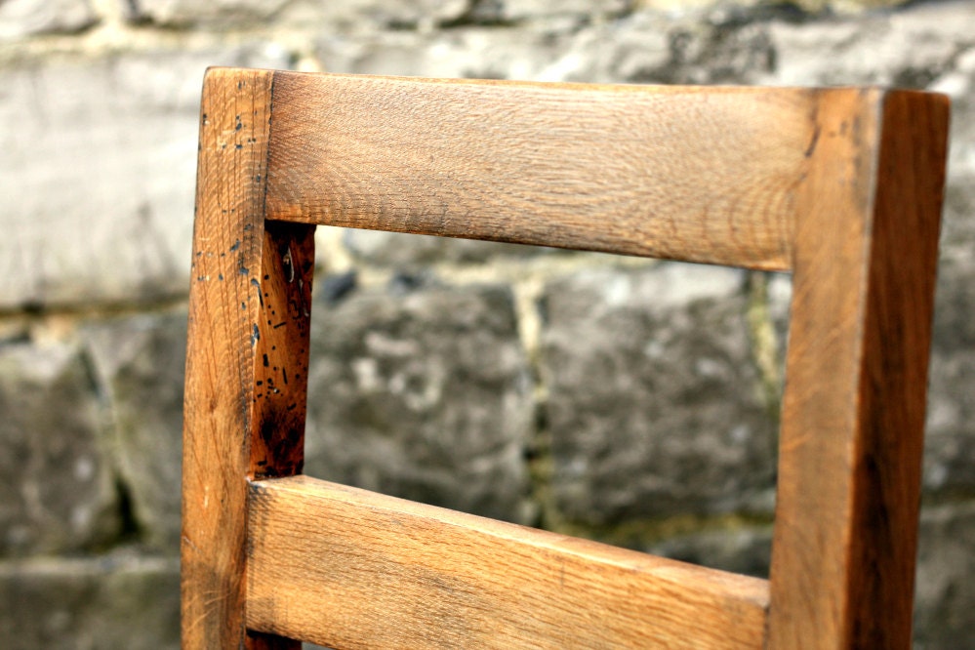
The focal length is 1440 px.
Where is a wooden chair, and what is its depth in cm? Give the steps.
Location: (568, 198)
Opposite edges: (187, 385), (931, 309)
Apparent span = √((931 - 187)² + (385 - 309)²) = 748 px
True span ≈ 41.1 cm
Distance = focal length × true span / apparent span = 1440 × 41.1 / 748 = 79.1 cm
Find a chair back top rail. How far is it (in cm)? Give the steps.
Location: (549, 165)
Opposite edges: (271, 145), (803, 175)
Apparent span = √((803 - 271)² + (175 - 145)²) = 533 px
True span ≈ 29.2 cm
Distance = focal length × true span / apparent span = 1440 × 29.2 / 533 = 78.9 cm
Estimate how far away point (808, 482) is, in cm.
71.7
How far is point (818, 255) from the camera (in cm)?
71.8
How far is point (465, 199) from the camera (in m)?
0.82
